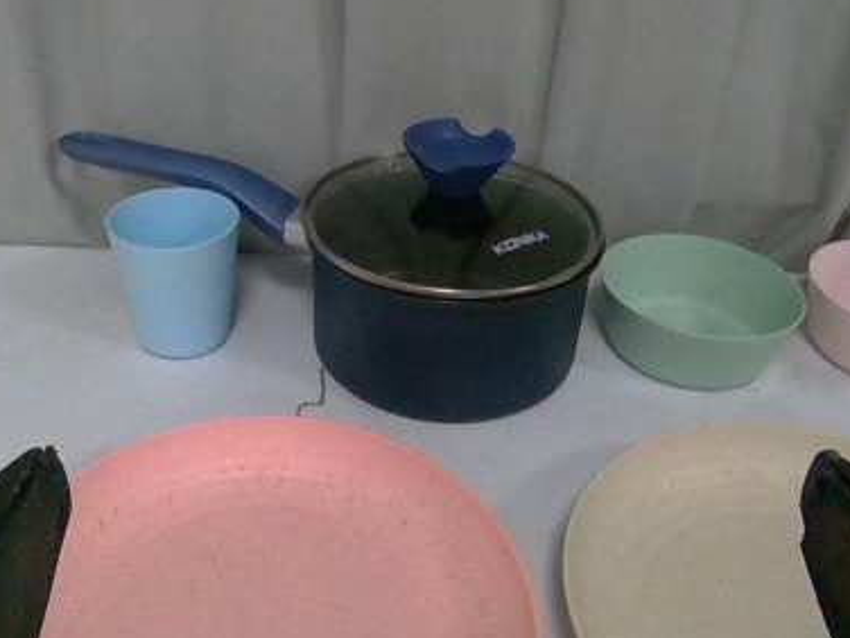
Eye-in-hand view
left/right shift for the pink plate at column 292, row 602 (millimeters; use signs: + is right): -27
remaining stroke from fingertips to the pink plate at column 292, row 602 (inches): 7.6
